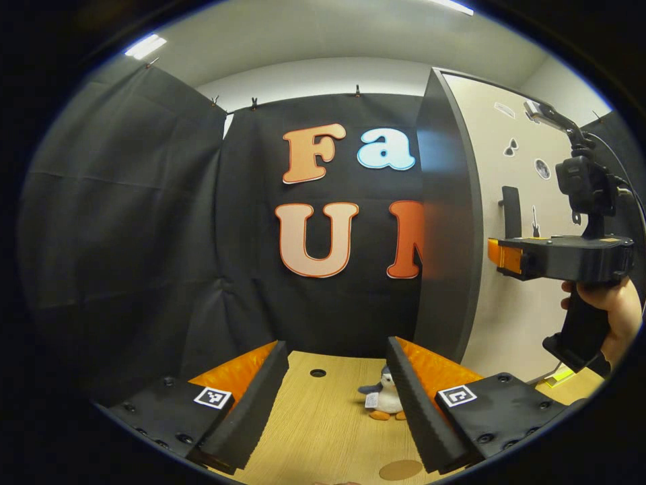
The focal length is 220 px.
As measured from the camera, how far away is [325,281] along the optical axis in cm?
76.2

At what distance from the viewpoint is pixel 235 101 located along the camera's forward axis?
0.90 meters

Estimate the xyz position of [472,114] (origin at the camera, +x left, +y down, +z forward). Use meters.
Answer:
(-0.259, -0.261, 0.243)

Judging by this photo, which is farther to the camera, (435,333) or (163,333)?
(163,333)

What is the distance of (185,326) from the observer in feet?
2.01

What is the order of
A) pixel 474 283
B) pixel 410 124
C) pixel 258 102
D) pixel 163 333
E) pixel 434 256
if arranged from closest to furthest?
pixel 474 283 < pixel 434 256 < pixel 163 333 < pixel 410 124 < pixel 258 102

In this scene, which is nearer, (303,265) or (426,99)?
(426,99)

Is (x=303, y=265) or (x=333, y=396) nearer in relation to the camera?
(x=333, y=396)

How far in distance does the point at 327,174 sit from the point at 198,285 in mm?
697

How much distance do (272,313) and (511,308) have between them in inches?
32.56

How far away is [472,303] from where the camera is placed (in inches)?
9.93

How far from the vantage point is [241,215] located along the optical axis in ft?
2.77

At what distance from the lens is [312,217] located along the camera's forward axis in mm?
790

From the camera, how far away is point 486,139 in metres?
0.24

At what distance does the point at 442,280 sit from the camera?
0.39 metres

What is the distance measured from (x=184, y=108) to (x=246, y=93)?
43.8 centimetres

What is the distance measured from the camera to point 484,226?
0.804 ft

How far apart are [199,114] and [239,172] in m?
0.42

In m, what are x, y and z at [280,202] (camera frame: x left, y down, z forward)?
(0.171, -0.180, 0.828)

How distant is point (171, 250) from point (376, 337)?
0.83 meters

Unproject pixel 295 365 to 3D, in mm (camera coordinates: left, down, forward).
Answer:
(108, 506, 659)

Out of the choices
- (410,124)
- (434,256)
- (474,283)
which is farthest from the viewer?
(410,124)

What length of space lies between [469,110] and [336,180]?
0.58 metres
